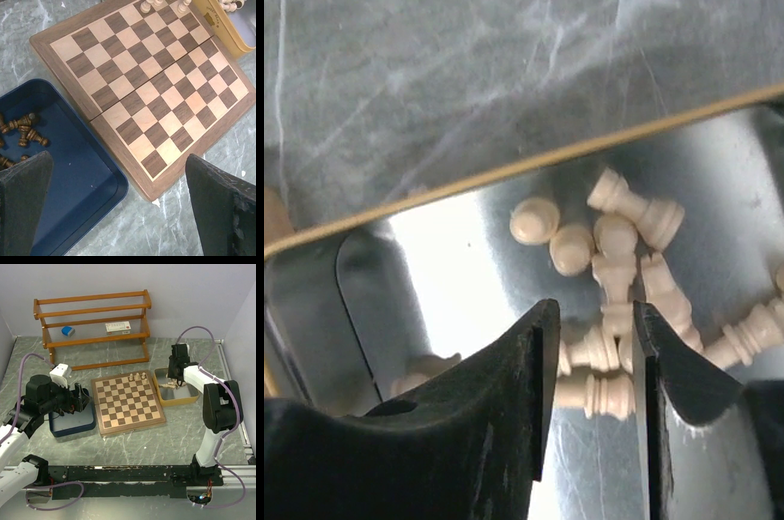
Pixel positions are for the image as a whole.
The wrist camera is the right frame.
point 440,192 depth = 14.2 cm
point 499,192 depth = 19.2 cm
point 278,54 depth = 20.1 cm
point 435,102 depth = 19.5 cm
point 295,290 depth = 17.6 cm
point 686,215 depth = 18.3 cm
